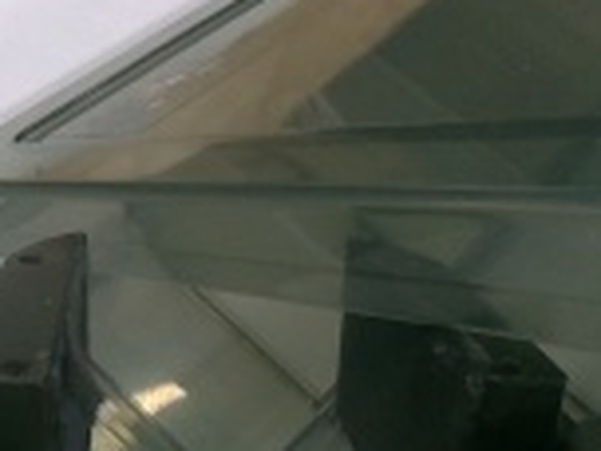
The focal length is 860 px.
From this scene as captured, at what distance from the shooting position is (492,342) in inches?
3.42

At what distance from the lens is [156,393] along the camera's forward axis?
18.1 cm

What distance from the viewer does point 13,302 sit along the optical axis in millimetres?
90

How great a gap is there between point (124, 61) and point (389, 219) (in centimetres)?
16.5

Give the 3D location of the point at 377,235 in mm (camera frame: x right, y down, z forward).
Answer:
(7, 1, 89)

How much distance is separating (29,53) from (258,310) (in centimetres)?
9.6

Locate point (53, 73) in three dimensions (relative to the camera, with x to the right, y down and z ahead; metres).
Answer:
(-0.066, -0.041, 0.225)

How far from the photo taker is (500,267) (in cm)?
8.3

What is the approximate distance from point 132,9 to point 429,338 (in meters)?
0.18

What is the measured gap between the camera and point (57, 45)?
0.23m

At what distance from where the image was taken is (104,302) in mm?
190

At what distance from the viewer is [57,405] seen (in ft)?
0.25

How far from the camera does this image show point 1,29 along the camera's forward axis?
228 mm

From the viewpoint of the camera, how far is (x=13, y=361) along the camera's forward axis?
77 mm

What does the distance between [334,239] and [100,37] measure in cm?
16.5

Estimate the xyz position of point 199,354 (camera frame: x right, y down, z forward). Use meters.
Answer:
(-0.022, 0.028, 0.189)
